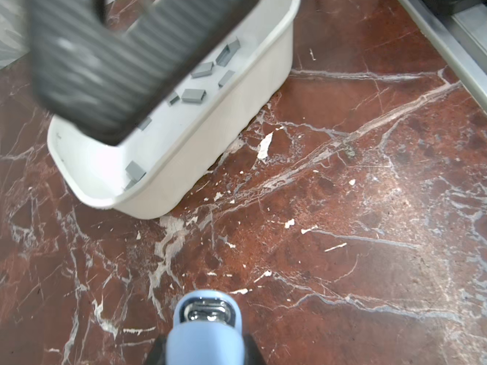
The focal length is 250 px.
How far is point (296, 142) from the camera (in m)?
0.218
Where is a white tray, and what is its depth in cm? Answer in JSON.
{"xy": [189, 133], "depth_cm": 17.8}
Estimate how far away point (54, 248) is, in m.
0.280
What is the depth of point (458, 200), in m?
0.162
